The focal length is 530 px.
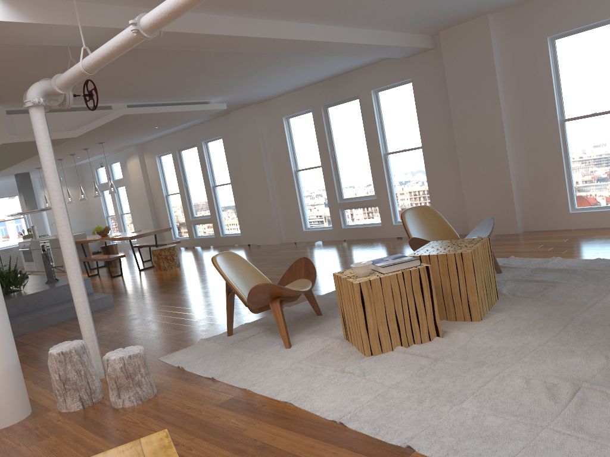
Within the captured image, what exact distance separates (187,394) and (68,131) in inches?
186

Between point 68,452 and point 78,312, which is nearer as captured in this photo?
point 68,452

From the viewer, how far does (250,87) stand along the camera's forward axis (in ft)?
26.5

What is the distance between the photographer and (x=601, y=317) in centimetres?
345

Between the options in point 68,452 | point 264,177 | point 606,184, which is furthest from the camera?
point 264,177

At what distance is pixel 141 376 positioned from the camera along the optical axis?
3.46 meters

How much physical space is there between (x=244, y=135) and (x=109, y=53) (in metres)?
7.08

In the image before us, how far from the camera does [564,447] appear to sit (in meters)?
2.14

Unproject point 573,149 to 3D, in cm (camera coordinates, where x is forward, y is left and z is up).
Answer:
(639, -325, 96)

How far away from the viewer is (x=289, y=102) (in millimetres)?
9470

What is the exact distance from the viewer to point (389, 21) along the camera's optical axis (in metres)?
6.05

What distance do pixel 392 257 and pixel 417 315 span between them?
0.46 meters

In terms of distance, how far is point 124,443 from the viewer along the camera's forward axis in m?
2.91

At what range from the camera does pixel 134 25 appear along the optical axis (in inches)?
117

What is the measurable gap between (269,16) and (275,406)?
144 inches

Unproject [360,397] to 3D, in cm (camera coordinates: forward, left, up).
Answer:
(294, -31, -94)

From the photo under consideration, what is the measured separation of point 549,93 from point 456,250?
359 cm

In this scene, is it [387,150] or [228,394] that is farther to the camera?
[387,150]

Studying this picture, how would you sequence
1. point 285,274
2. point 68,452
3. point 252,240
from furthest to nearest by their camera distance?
point 252,240 > point 285,274 > point 68,452

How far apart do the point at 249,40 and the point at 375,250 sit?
3.63 m

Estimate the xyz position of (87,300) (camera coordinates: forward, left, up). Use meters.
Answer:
(4.10, 1.69, -0.56)

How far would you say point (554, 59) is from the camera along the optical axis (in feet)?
20.9
